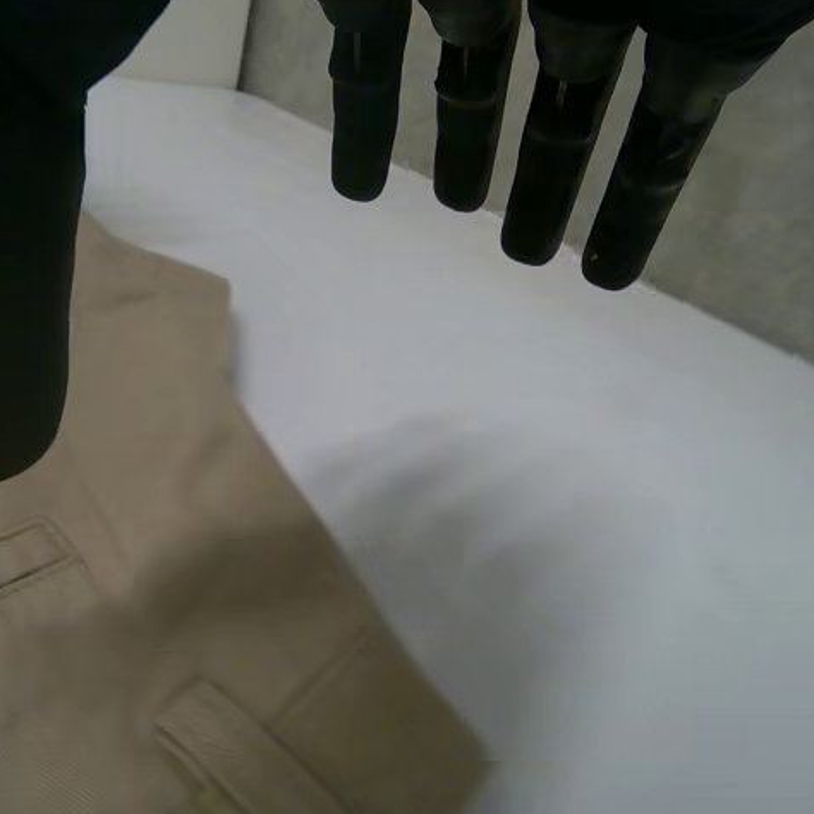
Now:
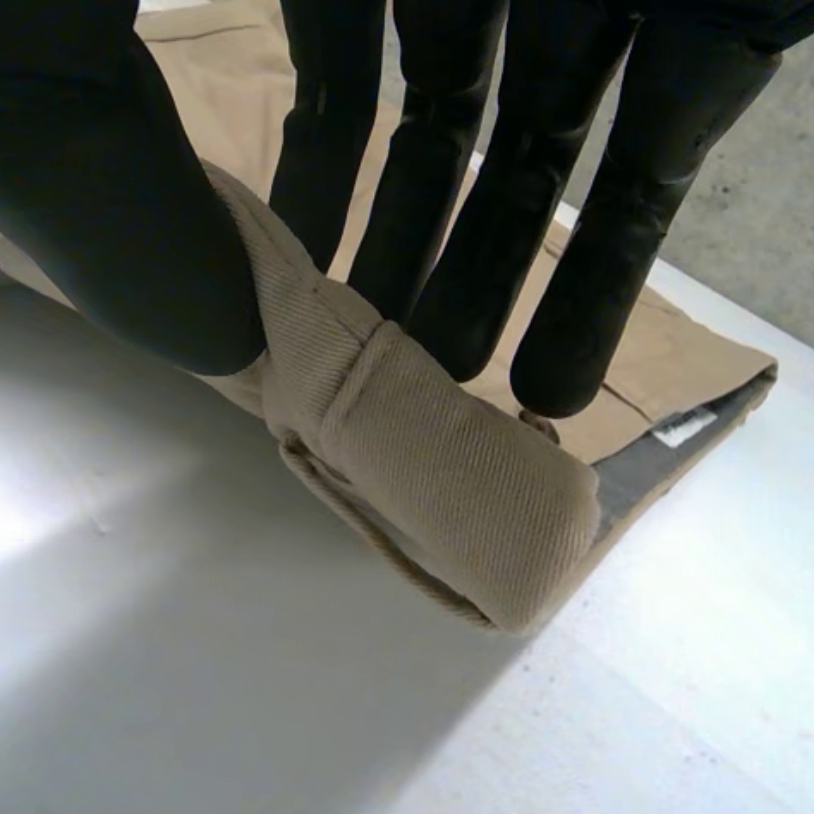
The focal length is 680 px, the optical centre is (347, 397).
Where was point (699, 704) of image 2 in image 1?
out of view
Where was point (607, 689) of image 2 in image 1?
out of view
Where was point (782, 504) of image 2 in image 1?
out of view
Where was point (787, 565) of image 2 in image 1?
out of view
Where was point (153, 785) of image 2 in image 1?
out of view
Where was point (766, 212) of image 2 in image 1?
out of view
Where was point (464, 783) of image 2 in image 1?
out of view
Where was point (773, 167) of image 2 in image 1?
out of view
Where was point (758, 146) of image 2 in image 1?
out of view
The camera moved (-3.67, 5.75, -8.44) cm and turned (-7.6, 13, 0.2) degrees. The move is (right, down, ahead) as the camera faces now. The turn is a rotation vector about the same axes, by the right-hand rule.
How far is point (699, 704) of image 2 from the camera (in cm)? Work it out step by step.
In image 1: out of view, so can't triangulate
Depth ≈ 19.1 cm
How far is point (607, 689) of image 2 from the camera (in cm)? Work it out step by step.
In image 1: out of view, so can't triangulate
Depth ≈ 18.5 cm
